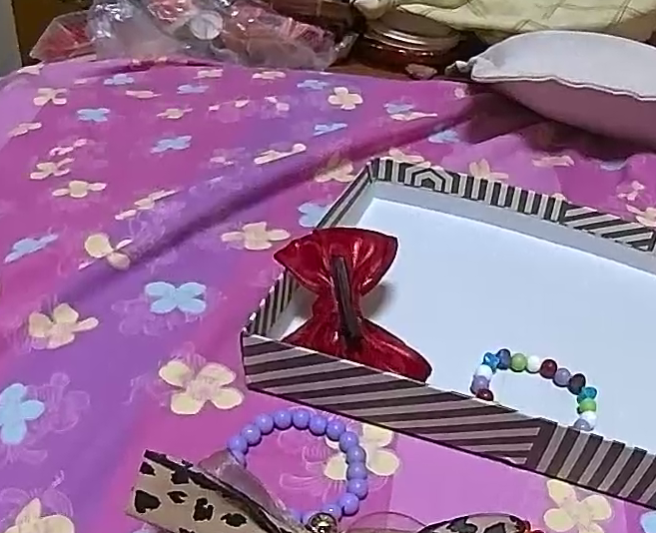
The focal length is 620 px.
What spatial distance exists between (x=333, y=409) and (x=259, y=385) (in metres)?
0.04

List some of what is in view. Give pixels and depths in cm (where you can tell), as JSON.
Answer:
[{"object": "red bow", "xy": [343, 298], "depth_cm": 31.4}, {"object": "purple bead bracelet", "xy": [309, 453]}, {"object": "striped box", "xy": [519, 453], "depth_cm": 26.7}, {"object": "multicoloured bead bracelet", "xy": [538, 385]}, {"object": "white pillow", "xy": [638, 96], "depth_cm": 53.3}]

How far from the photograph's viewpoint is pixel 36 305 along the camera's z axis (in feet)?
1.15

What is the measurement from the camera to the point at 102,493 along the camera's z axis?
25.2 centimetres

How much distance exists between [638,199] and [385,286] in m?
0.31

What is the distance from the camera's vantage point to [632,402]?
1.023 ft

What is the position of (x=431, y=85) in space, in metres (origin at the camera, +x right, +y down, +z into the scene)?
(0.124, -0.226, 0.723)

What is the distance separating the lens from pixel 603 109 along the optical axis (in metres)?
0.56

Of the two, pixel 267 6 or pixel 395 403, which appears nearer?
pixel 395 403

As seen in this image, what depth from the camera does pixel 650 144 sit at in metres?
0.60

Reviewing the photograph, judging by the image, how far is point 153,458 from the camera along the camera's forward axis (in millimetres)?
196

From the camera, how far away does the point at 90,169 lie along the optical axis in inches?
21.30

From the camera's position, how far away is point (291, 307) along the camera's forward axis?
0.35 meters

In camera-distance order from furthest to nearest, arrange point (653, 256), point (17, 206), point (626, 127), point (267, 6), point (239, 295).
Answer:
point (267, 6), point (626, 127), point (17, 206), point (653, 256), point (239, 295)

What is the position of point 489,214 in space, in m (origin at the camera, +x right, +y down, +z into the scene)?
(0.120, -0.043, 0.454)

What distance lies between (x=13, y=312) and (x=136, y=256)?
89 mm

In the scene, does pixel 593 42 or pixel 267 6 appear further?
pixel 267 6

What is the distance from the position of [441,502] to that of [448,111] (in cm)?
50.5
